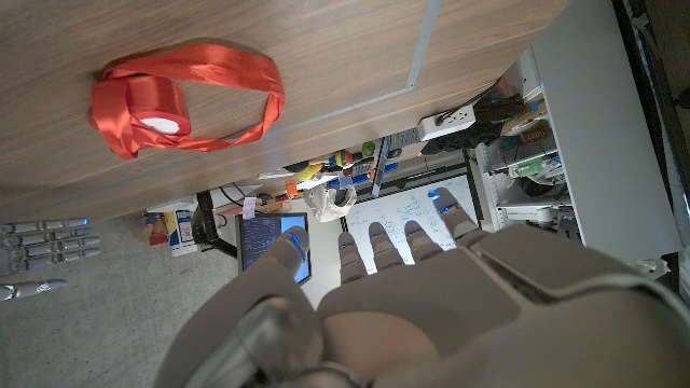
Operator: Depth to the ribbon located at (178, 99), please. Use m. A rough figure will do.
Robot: That's 0.29 m.
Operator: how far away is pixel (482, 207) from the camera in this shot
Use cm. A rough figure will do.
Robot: It's 230 cm away.
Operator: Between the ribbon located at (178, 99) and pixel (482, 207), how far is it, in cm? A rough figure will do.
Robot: Straight line: 252 cm.
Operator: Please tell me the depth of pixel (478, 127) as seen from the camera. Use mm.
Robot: Depth: 1510 mm.
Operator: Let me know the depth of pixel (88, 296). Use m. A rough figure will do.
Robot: It's roughly 0.92 m from the lens.
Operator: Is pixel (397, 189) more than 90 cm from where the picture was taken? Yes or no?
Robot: Yes.
